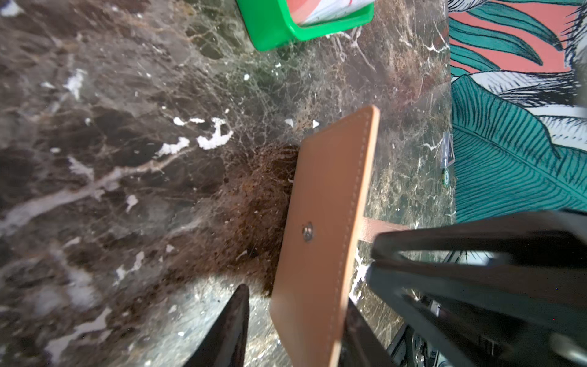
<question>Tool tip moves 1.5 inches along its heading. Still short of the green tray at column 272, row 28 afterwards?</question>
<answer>Yes.</answer>
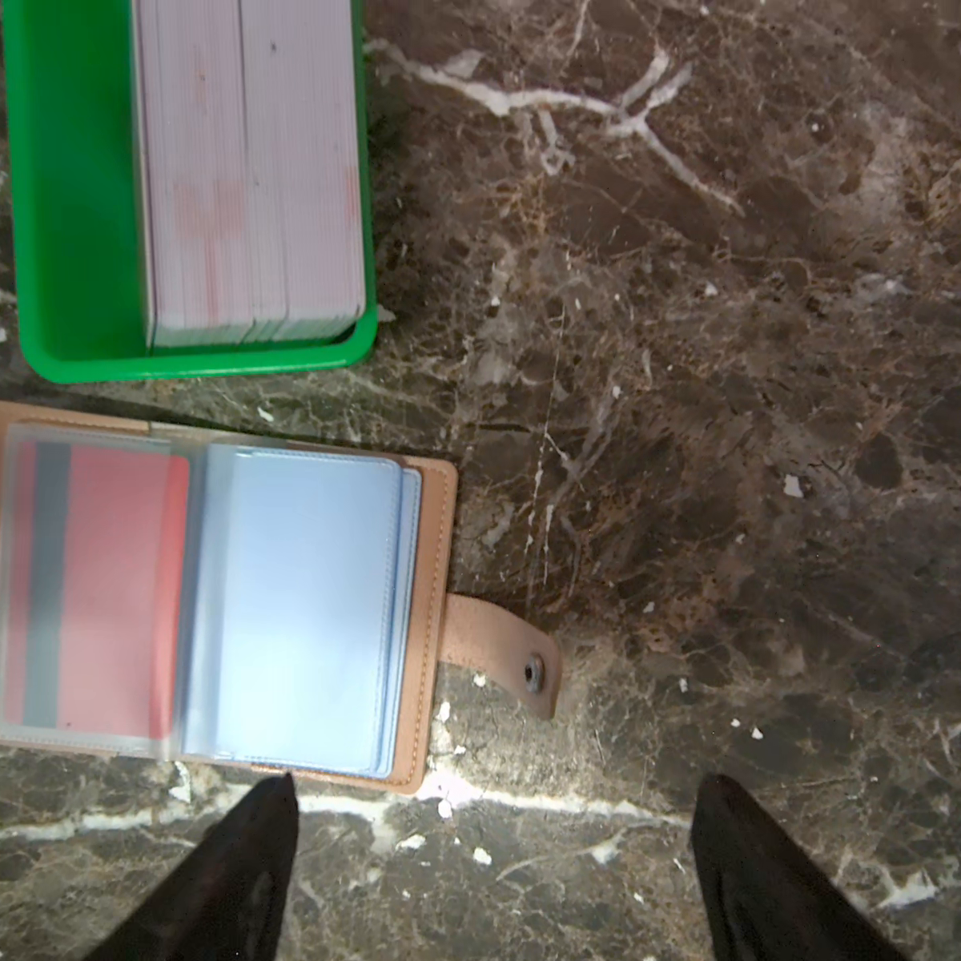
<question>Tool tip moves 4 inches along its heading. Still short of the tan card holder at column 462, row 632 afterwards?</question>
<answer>No.</answer>
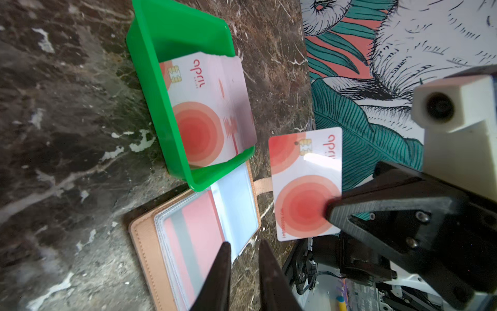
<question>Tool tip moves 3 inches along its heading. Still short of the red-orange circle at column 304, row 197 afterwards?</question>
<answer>No.</answer>
